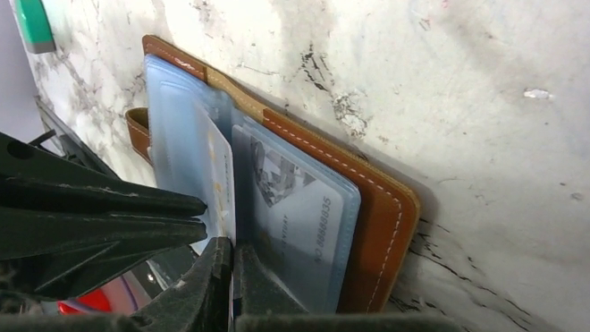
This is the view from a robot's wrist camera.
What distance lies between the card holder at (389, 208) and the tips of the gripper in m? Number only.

0.069

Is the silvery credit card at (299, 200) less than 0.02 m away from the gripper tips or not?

No

